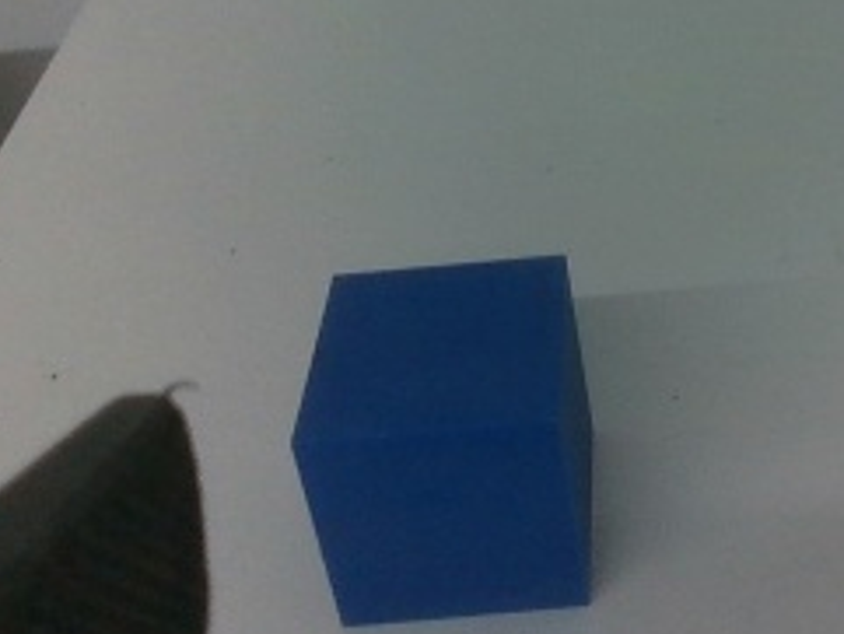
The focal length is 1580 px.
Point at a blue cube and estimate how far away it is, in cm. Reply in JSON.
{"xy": [446, 408], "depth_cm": 29.0}
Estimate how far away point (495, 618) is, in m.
0.314
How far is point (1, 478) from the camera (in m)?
0.365
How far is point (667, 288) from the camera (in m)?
0.398
